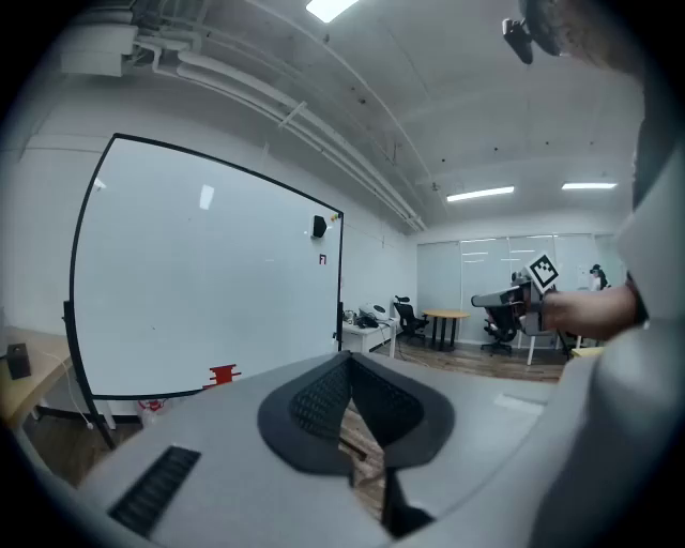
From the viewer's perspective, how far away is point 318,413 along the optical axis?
69mm

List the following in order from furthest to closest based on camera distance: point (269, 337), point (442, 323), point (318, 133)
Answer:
point (442, 323)
point (318, 133)
point (269, 337)

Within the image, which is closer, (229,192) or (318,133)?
(229,192)

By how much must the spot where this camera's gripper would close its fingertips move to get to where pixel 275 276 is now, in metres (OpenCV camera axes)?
(-0.313, -0.041, 0.570)

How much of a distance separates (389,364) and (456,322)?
4.187m

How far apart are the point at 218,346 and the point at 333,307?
62.2 centimetres

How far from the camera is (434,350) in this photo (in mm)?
2830

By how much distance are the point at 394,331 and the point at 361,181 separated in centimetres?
224.3

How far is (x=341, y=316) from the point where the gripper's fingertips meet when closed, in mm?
906

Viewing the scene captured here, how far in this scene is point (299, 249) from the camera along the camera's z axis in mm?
774

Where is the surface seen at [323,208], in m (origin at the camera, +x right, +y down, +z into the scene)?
(-0.122, -0.382, 0.894)

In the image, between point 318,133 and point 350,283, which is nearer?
point 318,133

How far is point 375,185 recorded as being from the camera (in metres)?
2.206

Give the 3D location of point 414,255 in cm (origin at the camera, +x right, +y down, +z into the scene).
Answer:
(184.7, -49.4, 406.1)

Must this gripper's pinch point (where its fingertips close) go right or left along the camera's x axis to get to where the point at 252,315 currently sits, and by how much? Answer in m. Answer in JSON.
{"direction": "left", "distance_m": 0.385}

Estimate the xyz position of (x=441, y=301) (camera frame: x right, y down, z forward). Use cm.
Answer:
(234.8, 66.7, 356.3)

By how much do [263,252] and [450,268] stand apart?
4.036m

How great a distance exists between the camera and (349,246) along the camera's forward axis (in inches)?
95.43

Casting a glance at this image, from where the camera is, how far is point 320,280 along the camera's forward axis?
2.889ft

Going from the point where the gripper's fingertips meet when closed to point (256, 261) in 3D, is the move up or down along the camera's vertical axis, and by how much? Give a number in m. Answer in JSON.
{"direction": "up", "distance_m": 0.104}

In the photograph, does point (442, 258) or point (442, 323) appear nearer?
point (442, 323)

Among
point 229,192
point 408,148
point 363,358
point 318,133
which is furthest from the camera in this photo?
point 408,148

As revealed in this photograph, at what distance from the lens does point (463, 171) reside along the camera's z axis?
2.603 m

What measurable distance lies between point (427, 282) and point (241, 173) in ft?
13.662

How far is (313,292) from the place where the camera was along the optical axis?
841 millimetres

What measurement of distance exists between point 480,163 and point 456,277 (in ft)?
8.290

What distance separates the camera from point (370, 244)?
2.859 meters
